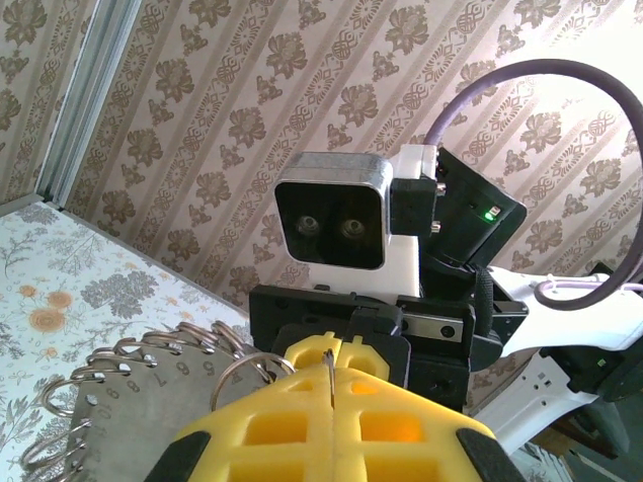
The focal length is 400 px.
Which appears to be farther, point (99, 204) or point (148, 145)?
point (99, 204)

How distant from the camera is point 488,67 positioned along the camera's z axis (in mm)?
622

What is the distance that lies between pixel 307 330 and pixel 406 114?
57.8 centimetres

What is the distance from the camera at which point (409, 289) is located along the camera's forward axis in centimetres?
18.3

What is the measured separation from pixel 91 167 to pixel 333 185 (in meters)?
0.746

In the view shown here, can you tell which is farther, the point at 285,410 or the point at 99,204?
the point at 99,204

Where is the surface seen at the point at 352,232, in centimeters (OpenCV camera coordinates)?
(1.2, -0.3, 15.1)

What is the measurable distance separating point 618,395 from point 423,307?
1.239 ft

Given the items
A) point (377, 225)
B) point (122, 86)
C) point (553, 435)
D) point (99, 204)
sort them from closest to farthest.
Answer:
point (377, 225)
point (122, 86)
point (99, 204)
point (553, 435)

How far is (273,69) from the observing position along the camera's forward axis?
0.645m

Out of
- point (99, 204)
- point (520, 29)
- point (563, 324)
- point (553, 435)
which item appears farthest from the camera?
point (553, 435)

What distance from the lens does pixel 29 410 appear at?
0.425m

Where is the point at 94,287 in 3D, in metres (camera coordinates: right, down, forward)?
(-0.349, 0.071, 0.605)

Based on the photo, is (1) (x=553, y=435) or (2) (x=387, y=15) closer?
(2) (x=387, y=15)

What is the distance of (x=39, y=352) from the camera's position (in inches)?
18.83

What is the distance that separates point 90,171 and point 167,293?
283 mm

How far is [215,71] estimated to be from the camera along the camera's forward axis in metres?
0.652

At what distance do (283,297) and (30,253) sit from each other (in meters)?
0.582

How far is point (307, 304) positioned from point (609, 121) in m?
0.707

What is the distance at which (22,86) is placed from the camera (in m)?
0.555

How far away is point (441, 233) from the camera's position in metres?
0.231

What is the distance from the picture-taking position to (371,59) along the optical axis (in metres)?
0.629

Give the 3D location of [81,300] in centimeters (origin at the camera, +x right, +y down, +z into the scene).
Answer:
(-34.8, 8.6, 57.1)
